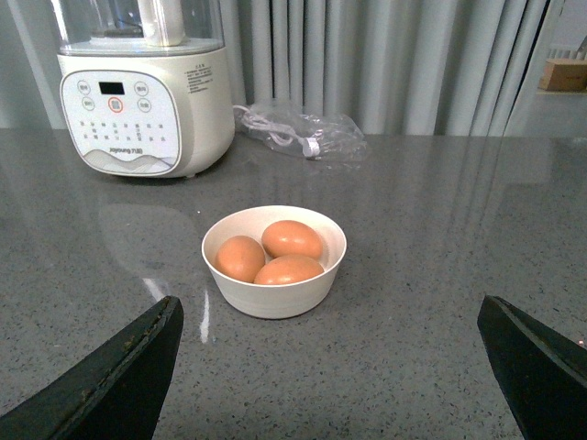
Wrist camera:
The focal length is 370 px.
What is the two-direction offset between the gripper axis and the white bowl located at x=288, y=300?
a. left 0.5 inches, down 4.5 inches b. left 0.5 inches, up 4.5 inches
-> a
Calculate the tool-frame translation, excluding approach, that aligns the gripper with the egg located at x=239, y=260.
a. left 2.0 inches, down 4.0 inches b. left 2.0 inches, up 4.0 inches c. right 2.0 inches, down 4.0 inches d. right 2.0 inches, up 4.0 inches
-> a
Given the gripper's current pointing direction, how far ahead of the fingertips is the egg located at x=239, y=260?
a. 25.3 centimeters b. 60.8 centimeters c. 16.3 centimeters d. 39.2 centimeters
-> c
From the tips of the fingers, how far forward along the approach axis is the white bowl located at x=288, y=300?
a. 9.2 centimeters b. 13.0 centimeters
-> b
